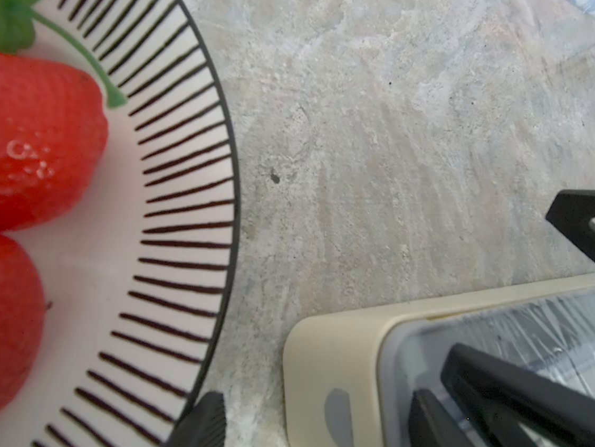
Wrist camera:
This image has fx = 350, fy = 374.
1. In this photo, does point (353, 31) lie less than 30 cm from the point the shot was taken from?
yes
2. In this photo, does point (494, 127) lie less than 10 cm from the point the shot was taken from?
no
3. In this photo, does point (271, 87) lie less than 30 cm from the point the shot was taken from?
yes
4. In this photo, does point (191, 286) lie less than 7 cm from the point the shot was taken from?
no
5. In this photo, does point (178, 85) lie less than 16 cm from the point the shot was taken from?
yes
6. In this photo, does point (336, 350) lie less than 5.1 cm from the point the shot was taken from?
no
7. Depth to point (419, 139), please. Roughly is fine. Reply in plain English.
Looks like 21 cm.
